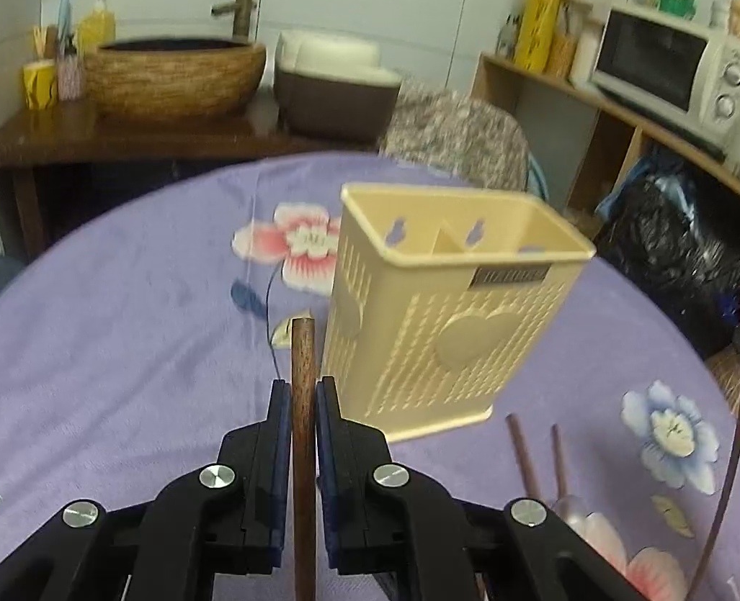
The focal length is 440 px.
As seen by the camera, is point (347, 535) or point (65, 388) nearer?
point (347, 535)

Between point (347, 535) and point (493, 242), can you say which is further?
point (493, 242)

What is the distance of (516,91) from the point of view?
4.317 ft

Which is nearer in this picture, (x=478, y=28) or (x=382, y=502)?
(x=382, y=502)

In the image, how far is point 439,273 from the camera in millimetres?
199

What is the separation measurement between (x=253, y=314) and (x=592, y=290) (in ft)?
1.360

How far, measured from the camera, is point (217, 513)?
0.218 feet

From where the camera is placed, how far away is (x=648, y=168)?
79.3 cm

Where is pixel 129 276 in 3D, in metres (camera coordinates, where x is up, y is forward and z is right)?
(0.021, 0.358, -0.217)

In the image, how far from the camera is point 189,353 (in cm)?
31.1

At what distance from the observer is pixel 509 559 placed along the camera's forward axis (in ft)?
0.193

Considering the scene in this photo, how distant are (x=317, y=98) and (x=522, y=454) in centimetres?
63.7

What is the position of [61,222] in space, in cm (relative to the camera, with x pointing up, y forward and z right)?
(17.2, 80.0, -68.1)

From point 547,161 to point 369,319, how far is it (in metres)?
1.281

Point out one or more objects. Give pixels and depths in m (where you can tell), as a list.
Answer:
- cream perforated utensil holder [447, 315]: 0.222 m
- rice cooker [339, 92]: 0.691 m
- round table [130, 301]: 0.335 m
- spoon bowl [570, 506]: 0.272 m
- brown wooden chopstick [303, 365]
- woven basin [177, 78]: 0.632 m

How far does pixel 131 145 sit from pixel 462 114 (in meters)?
0.632

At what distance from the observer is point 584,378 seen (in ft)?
1.275

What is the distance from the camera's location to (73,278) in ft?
1.107
